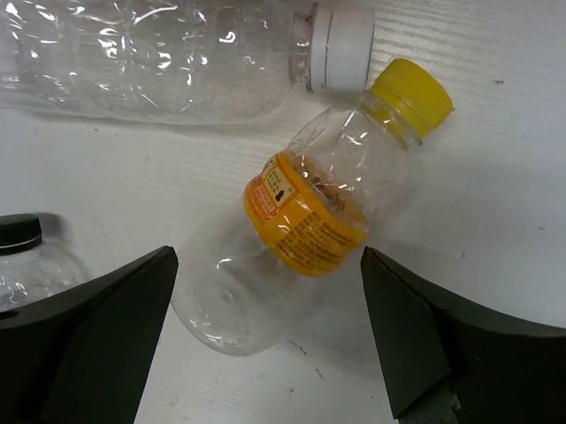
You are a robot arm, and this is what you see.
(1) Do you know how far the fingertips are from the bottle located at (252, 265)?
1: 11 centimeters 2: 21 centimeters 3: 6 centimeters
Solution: 3
